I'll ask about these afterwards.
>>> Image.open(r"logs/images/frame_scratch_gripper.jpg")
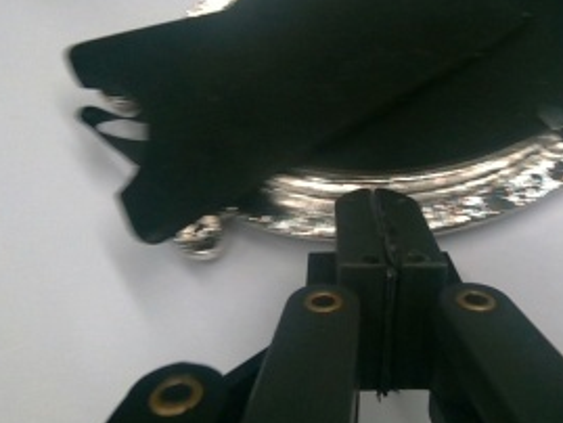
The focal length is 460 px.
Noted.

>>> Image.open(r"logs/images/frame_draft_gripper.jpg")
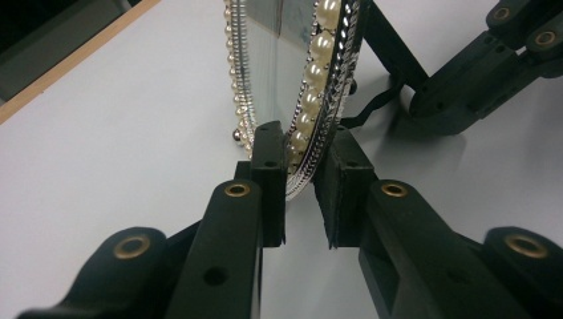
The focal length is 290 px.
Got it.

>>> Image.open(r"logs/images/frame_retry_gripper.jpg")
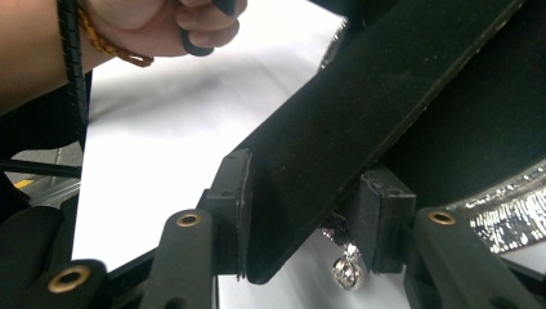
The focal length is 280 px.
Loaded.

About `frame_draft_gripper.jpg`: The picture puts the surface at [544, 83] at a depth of 16 centimetres.
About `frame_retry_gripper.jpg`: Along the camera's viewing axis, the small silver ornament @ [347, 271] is 9 centimetres out.
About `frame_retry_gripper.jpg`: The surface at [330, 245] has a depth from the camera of 13 centimetres.
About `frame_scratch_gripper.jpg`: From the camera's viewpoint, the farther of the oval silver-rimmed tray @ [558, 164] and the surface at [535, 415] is the oval silver-rimmed tray @ [558, 164].
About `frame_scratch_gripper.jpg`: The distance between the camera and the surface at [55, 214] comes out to 13 centimetres.
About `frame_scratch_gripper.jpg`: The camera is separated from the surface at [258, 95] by 12 centimetres.
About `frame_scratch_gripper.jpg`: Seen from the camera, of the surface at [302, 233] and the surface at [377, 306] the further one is the surface at [302, 233].
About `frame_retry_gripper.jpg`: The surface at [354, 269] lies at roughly 9 centimetres from the camera.
